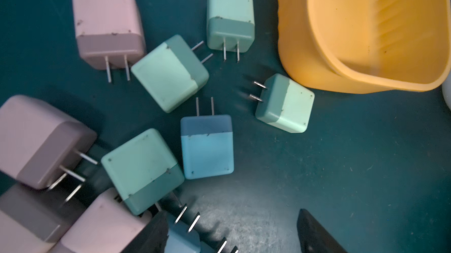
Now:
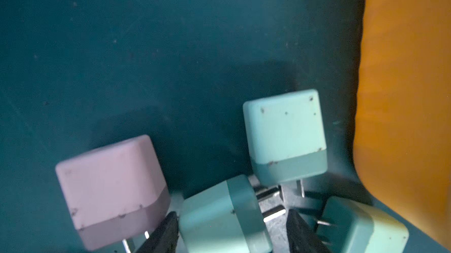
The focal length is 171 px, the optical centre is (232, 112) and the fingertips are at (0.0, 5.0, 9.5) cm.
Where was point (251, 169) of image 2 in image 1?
[206, 37]
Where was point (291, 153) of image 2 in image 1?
[231, 16]
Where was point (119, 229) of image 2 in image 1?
[111, 44]
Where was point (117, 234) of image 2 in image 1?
[108, 47]
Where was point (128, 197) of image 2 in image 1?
[122, 23]
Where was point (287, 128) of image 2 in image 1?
[230, 2]
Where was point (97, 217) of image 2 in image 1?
[95, 30]
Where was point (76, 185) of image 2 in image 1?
[86, 6]
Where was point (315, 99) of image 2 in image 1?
out of view
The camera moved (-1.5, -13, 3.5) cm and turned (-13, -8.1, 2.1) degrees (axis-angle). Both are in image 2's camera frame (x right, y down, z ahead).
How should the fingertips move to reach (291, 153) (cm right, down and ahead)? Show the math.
Match in image 1: (231, 16)
Lens distortion: small
Without the rotation = (231, 16) rotated by (13, 8.1, -2.1) degrees = (252, -45)
Shift in y = -45 − 153 = -198 px
Pixels from centre = -45 − 112 = -157 px
Depth = (focal length × move down − pixels from centre × move ahead) ÷ shift = (171 × (-13) − (-157) × 3.5) ÷ (-198) = (-2223 − (-549.5)) ÷ (-198) = -1673.5 ÷ (-198) = 8.5 cm
Right of the camera = (x − centre x) × depth ÷ focal length = (291 − 232) × 8.5 ÷ 171 = 2.9 cm
Down from the camera = (y − centre y) × depth ÷ focal length = (153 − 112) × 8.5 ÷ 171 = 2.0 cm
Offset = (right, down, depth) − fingertips = (2.9, 2.0, 8.5) − (0.0, 5.0, 9.5) = (2.9, -3.0, -1.0) cm
Between the fingers? no
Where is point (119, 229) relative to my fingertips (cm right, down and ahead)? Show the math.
Match in image 1: (111, 44)
Lens distortion: small
Without the rotation = (111, 44) rotated by (13, 8.1, -2.1) degrees = (130, 7)
Shift in y = 7 − 229 = -222 px
Pixels from centre = 7 − 112 = -105 px
Depth = (focal length × move down − pixels from centre × move ahead) ÷ shift = (171 × (-13) − (-105) × 3.5) ÷ (-222) = (-2223 − (-367.5)) ÷ (-222) = -1855.5 ÷ (-222) = 8.4 cm
Right of the camera ≈ -5.5 cm
Down from the camera ≈ 5.4 cm
Offset = (right, down, depth) − fingertips = (-5.5, 5.4, 8.4) − (0.0, 5.0, 9.5) = (-5.5, 0.4, -1.1) cm
Between the fingers? no
